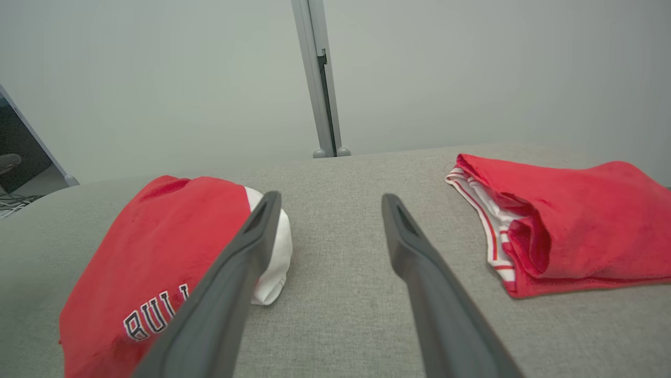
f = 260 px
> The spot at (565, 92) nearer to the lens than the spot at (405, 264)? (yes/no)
No.
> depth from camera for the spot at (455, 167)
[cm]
32.8
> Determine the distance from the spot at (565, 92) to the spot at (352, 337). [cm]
72.8
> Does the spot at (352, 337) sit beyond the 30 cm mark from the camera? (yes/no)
No.
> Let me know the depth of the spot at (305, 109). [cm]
67.3
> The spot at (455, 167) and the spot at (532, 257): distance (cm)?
15.7
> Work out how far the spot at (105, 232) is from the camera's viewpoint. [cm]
33.5
